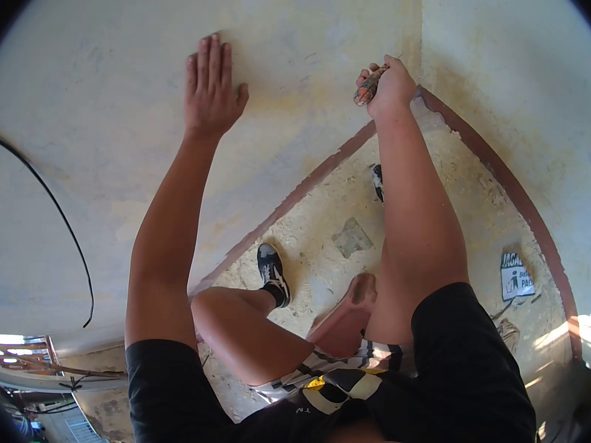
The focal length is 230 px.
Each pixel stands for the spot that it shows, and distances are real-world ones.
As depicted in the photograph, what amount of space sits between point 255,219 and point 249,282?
31.0 cm

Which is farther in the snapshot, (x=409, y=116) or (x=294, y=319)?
(x=294, y=319)

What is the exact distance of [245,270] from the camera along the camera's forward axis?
91.3cm

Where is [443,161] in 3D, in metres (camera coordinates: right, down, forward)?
(0.524, -0.217, 0.666)

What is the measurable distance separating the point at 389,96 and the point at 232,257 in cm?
79.2

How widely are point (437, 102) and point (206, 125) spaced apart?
29.64 inches

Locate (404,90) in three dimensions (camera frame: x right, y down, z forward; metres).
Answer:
(0.137, -0.166, 0.228)

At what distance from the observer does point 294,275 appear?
32.74 inches

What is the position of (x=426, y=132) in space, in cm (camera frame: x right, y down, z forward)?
(47.0, -32.1, 67.4)

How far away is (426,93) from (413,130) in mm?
616

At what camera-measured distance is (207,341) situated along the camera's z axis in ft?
1.249

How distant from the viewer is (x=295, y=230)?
84.9cm

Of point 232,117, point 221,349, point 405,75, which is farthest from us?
point 221,349

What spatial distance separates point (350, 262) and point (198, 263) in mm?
523

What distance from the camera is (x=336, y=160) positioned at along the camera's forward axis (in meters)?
0.756

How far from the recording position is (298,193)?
785 mm

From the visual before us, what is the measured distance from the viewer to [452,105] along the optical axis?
53.9 centimetres

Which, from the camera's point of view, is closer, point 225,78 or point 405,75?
point 405,75

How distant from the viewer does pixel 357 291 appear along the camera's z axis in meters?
0.603

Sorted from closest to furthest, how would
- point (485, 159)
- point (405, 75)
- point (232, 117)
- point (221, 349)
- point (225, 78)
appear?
point (405, 75) < point (225, 78) < point (232, 117) < point (221, 349) < point (485, 159)

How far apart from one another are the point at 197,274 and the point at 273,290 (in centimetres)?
29.6

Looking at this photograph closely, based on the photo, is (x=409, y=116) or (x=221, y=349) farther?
(x=221, y=349)

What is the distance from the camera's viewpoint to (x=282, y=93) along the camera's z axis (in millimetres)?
386
